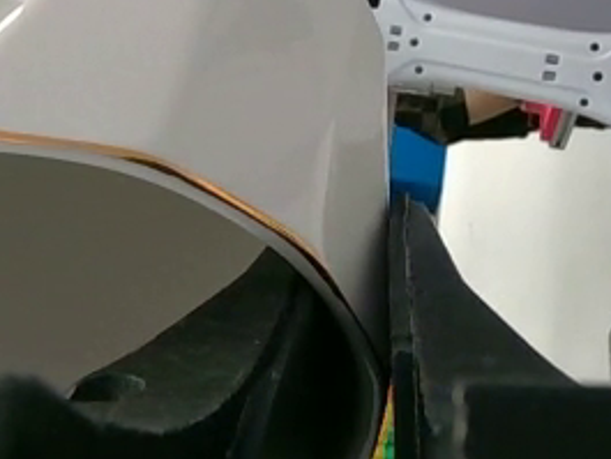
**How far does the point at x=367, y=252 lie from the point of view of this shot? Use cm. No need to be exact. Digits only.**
12

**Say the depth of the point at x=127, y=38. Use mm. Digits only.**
118

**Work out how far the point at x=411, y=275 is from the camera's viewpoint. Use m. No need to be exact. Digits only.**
0.11

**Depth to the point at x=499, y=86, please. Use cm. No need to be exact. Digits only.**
56

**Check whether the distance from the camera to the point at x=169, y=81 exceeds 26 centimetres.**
no

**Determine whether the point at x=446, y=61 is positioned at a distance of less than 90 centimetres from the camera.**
yes

